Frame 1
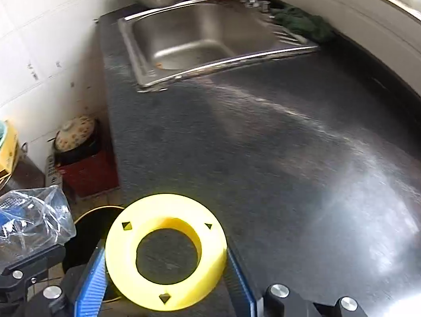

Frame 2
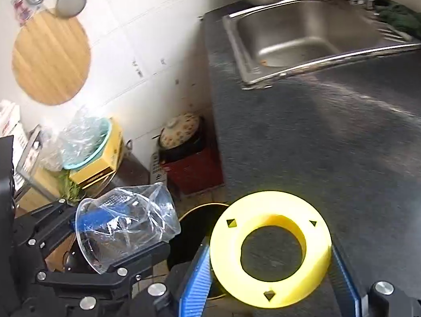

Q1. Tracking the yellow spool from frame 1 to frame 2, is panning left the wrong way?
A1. yes

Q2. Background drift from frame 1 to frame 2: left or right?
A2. right

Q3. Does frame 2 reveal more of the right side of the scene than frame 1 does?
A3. no

